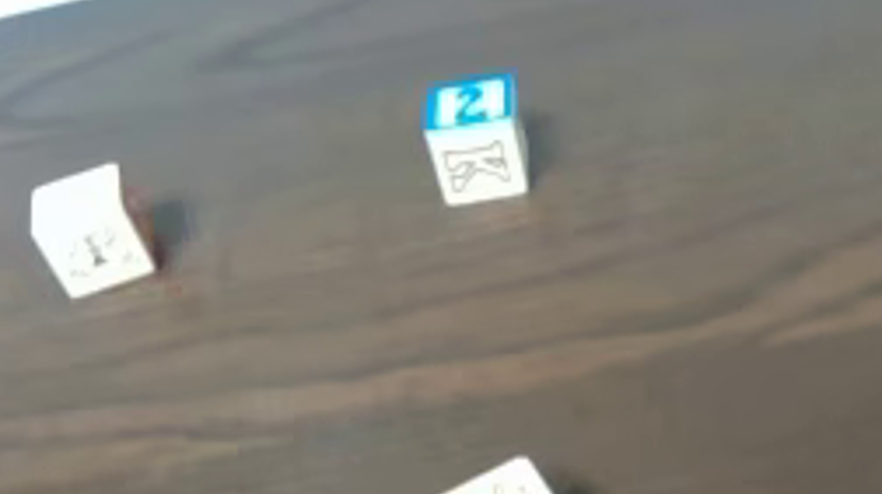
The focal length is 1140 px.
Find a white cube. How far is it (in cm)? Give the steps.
Position in the image: (89, 232)
Endpoints: (68, 179), (111, 287)
Apparent size = √((111 - 68)² + (287 - 179)²) = 116 px
Real size ≈ 3.8 cm
Depth = focal length × real size / apparent size = 1140 × 3.8 / 116 = 37.3 cm
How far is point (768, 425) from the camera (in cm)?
29.9
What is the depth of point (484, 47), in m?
0.462
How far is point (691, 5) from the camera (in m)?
0.457
